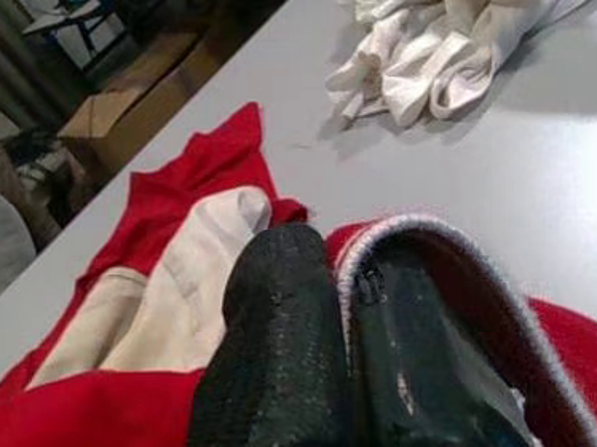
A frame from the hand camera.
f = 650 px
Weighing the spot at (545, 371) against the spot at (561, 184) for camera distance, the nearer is the spot at (545, 371).
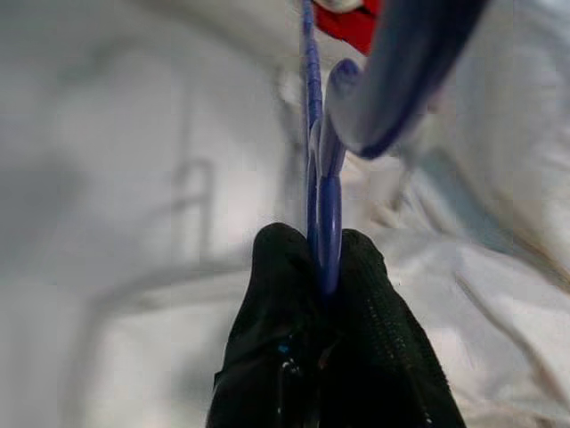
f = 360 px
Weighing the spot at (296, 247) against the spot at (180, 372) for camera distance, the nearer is the spot at (296, 247).
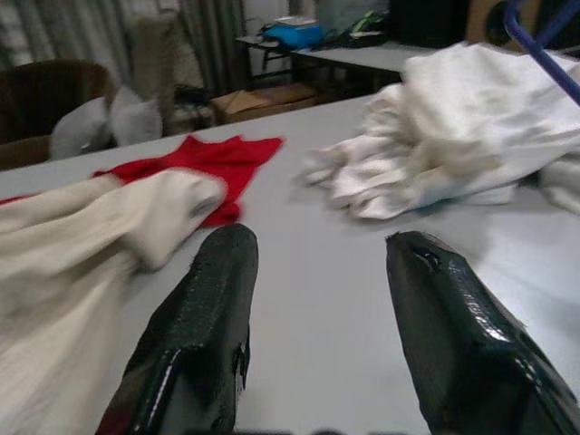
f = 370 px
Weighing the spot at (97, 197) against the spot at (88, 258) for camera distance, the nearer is the spot at (88, 258).
